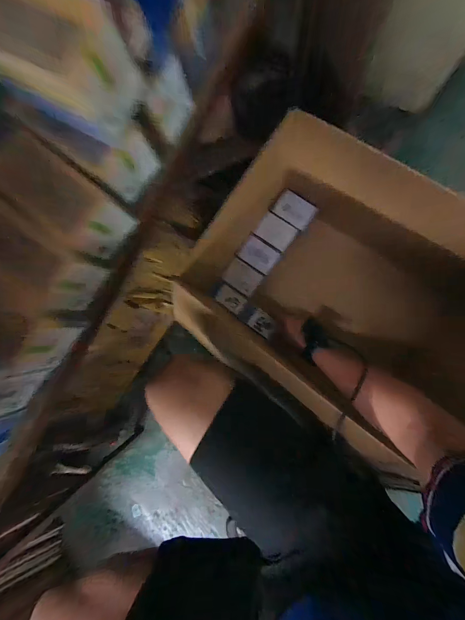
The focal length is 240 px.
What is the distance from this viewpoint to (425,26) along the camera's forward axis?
0.52m

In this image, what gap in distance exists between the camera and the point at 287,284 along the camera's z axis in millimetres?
712

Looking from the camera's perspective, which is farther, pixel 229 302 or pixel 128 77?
pixel 229 302

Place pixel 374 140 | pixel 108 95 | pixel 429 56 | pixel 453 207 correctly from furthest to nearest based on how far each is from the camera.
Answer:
pixel 374 140, pixel 429 56, pixel 453 207, pixel 108 95

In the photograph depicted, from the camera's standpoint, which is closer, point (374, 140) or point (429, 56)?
point (429, 56)

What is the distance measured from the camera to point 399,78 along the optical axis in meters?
0.60

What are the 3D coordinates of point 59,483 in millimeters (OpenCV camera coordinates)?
(-370, 371, 523)

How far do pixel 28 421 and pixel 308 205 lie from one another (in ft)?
2.35

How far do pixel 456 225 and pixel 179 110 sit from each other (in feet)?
1.60

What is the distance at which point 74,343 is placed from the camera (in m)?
0.26

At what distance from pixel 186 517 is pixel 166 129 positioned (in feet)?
3.16

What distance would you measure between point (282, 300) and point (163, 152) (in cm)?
52.6

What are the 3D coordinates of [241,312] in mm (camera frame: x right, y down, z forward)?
(25, 8, 685)

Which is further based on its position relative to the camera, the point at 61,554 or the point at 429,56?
the point at 61,554

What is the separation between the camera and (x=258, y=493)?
1.202ft

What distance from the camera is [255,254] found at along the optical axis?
682 millimetres

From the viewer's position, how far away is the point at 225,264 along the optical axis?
67.7 centimetres

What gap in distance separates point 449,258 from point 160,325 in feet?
2.25

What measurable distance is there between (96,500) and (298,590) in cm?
72.8

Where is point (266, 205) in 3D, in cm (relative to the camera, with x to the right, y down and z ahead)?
(9.1, -27.9, 65.0)

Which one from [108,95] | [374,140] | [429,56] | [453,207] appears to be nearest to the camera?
[108,95]

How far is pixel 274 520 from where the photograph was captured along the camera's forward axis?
1.152 feet

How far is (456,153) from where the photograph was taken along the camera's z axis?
88.3 centimetres
